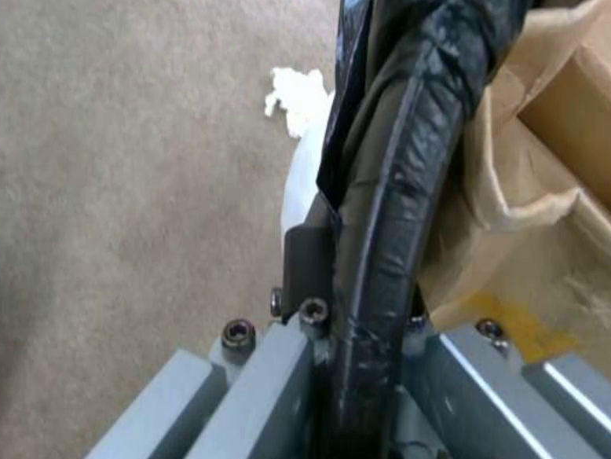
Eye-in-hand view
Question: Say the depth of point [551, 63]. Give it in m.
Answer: about 0.100 m

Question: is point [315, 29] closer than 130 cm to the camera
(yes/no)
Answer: yes

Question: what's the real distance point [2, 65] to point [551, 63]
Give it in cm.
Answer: about 58.0 cm

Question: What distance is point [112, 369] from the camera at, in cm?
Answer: about 38.9 cm

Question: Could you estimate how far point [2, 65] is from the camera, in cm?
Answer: about 46.2 cm

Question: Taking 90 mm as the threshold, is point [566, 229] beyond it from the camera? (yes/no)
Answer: yes

